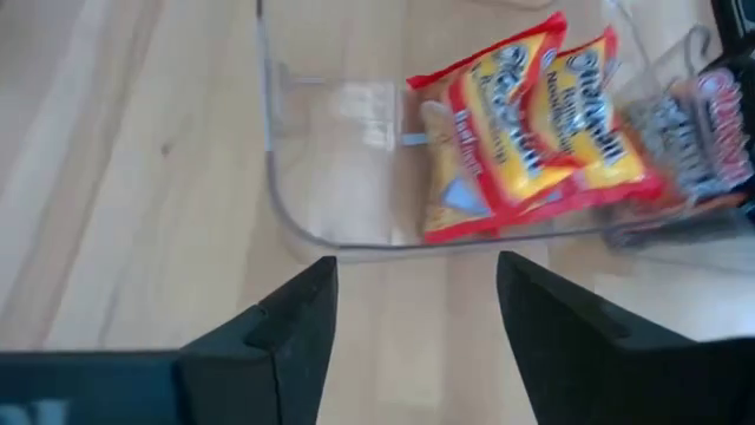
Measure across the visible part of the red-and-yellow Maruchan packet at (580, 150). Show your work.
True size ≈ 9.6 cm
Edge pixels: (552, 65), (599, 204)
Apparent size = sqrt((599 - 552)^2 + (204 - 65)^2) = 147 px
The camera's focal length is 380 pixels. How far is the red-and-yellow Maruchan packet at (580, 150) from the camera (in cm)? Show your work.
Depth = focal length * true size / apparent size = 380 * 9.6 / 147 = 24.8 cm
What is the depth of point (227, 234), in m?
0.25
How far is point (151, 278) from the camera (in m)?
0.23
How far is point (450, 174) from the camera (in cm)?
24.8
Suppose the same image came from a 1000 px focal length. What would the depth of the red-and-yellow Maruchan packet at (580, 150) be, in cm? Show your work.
Depth = focal length * true size / apparent size = 1000 * 9.6 / 147 = 65.3 cm
